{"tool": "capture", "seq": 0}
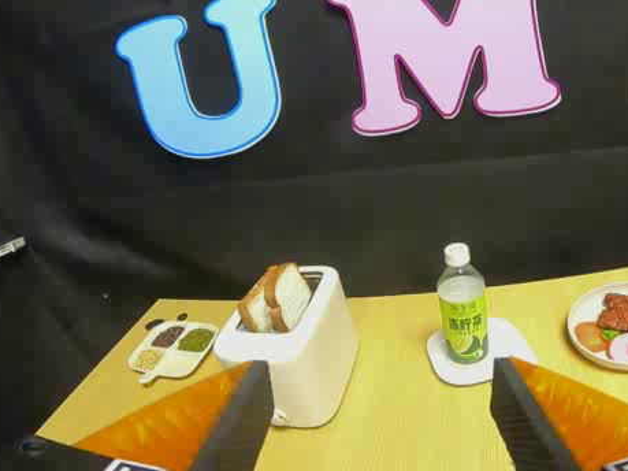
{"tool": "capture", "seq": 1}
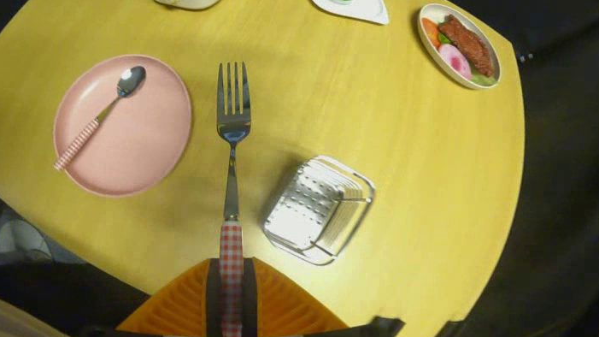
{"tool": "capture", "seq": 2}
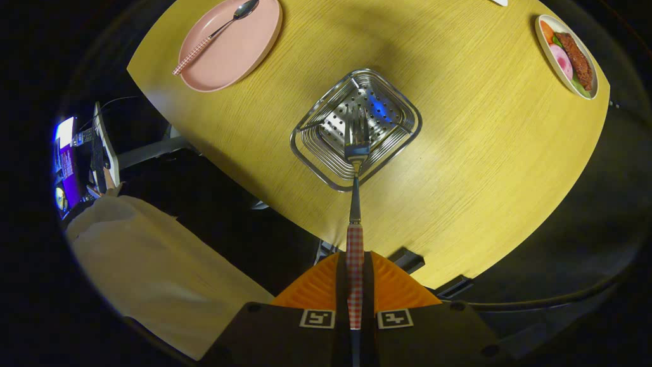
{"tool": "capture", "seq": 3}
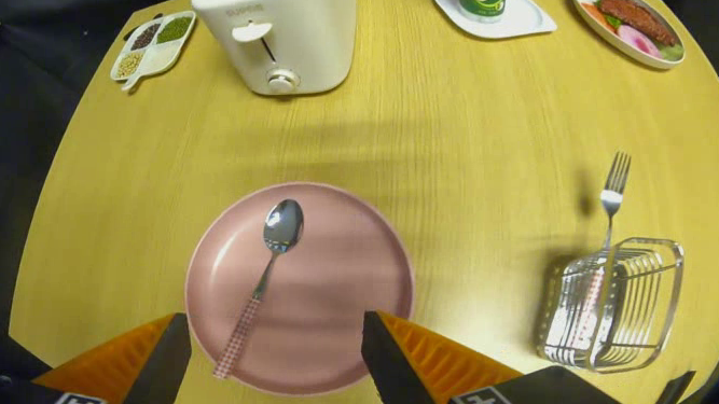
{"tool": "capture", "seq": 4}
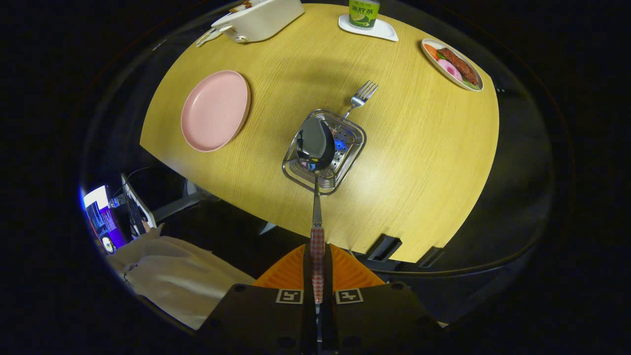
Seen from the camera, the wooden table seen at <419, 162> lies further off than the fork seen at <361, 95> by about 7 cm.
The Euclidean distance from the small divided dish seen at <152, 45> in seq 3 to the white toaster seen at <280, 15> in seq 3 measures 37 cm.
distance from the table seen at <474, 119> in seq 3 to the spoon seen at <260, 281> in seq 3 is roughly 27 cm
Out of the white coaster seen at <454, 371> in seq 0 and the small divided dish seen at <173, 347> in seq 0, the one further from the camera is the small divided dish.
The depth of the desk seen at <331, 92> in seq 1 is 37 cm.
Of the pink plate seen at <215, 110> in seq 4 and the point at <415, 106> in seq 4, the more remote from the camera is the pink plate seen at <215, 110> in seq 4.
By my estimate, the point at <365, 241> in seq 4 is 31 cm from the camera.
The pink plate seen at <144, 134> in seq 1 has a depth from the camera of 31 cm.
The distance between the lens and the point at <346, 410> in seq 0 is 58 cm.
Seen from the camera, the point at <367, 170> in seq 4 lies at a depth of 27 cm.
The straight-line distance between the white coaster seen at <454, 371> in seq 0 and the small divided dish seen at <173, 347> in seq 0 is 52 cm.
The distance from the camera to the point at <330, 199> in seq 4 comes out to 29 cm.
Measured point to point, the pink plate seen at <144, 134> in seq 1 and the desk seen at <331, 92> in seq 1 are 26 cm apart.
